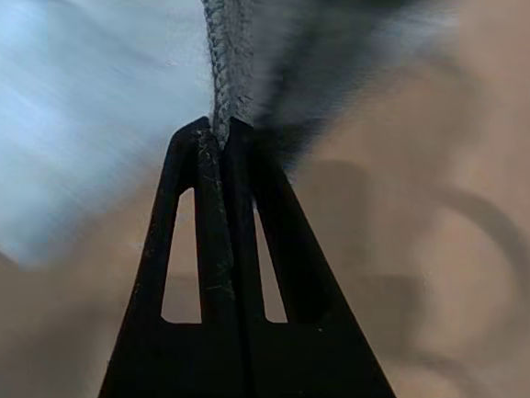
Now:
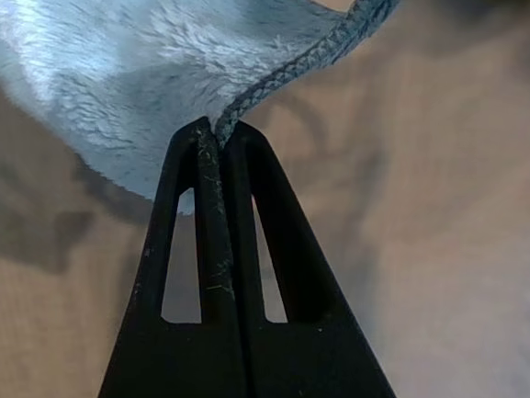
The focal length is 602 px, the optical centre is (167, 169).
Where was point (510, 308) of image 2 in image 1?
out of view
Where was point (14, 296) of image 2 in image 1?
out of view
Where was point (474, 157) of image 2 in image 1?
out of view
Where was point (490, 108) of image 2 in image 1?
out of view
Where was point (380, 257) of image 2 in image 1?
out of view
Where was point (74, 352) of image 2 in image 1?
out of view
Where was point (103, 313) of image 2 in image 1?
out of view
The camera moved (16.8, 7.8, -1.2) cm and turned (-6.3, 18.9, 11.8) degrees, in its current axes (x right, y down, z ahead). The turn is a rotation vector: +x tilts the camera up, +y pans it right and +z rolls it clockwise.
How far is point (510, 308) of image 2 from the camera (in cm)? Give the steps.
In image 1: out of view, so can't triangulate
Estimated depth: about 41.9 cm
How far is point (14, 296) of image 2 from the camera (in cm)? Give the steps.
In image 1: out of view, so can't triangulate
Estimated depth: about 36.0 cm
